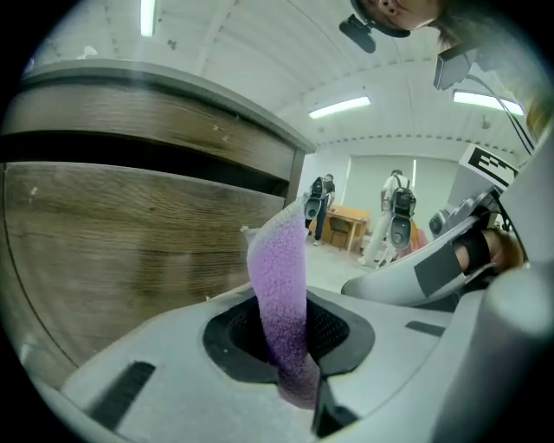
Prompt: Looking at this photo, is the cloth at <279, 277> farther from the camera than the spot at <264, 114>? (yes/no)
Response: No.

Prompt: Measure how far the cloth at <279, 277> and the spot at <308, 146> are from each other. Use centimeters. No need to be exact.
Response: The Euclidean distance from the cloth at <279, 277> to the spot at <308, 146> measures 18 cm.

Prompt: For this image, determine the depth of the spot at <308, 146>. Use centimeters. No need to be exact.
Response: Looking through the camera, the spot at <308, 146> is about 17 cm away.

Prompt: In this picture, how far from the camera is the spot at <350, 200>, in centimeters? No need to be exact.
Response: The distance between the lens and the spot at <350, 200> is 343 cm.

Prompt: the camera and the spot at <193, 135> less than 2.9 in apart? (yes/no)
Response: No.

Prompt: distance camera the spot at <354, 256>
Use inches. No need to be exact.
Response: The camera is separated from the spot at <354, 256> by 95 in.

